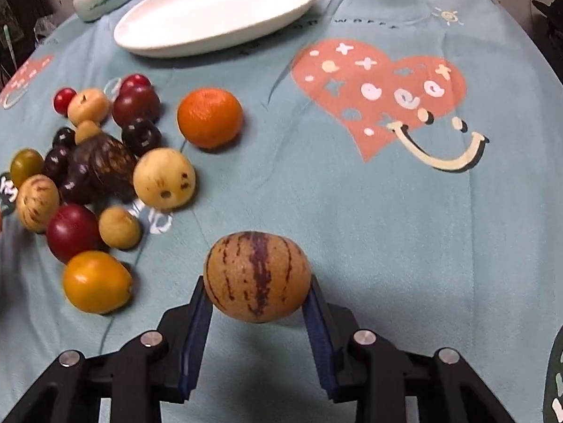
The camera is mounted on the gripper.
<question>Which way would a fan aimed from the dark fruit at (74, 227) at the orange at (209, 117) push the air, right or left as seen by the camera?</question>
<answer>right</answer>
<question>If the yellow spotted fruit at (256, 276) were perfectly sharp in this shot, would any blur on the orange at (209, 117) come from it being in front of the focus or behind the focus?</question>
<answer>behind the focus</answer>
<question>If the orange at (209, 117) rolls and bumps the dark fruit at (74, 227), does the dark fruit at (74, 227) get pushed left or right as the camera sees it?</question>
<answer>left</answer>
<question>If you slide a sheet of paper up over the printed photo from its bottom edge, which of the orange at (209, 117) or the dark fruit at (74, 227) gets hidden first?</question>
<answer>the dark fruit</answer>
